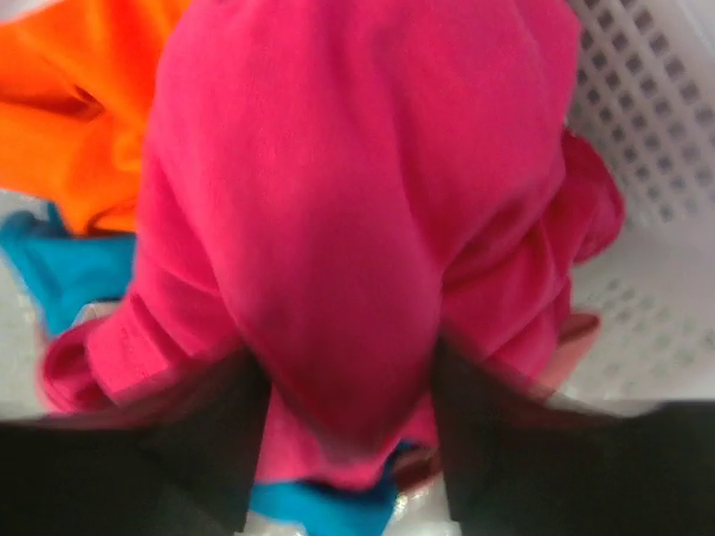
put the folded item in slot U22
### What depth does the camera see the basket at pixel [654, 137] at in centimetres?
19.1 centimeters.

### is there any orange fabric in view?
yes, there's some orange fabric at the upper left.

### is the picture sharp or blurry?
it's fairly blurry, especially around the gripper at the bottom.

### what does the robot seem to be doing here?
it seems to be picking up or handling pieces of cloth, maybe sorting laundry.

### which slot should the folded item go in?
slot U22

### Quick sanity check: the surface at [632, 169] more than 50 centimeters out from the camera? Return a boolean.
False

